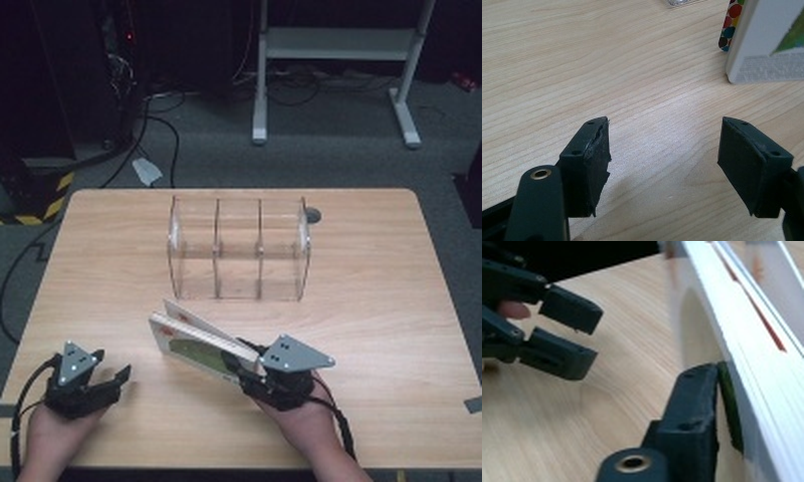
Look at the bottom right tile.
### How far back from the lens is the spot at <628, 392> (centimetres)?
28.7 cm

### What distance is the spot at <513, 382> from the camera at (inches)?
12.4 in

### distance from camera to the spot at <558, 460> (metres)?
0.244 m

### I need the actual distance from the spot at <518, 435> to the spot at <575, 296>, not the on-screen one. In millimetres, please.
107 mm

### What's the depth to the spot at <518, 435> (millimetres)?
268 mm

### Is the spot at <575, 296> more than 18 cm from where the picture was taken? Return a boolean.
true

